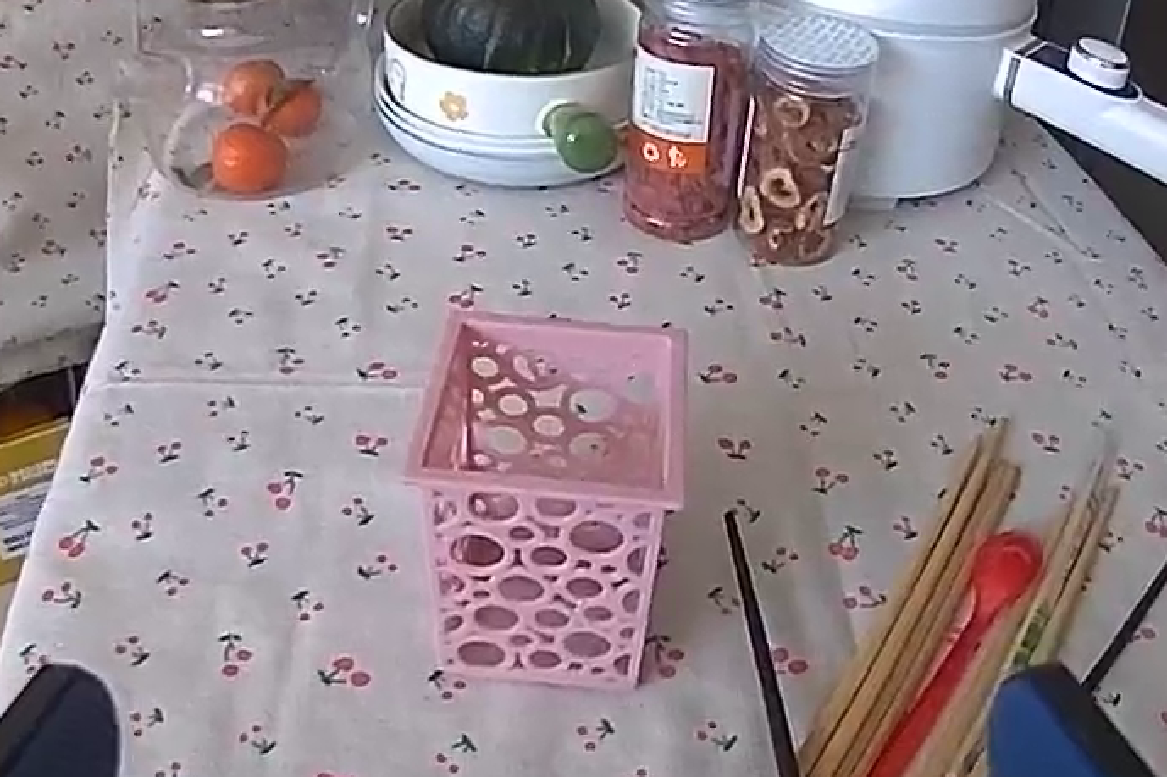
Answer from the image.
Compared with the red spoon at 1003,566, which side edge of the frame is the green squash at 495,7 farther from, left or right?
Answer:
Right.
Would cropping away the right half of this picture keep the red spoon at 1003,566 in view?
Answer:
No.
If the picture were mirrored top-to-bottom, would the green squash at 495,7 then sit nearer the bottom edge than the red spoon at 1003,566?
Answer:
Yes.
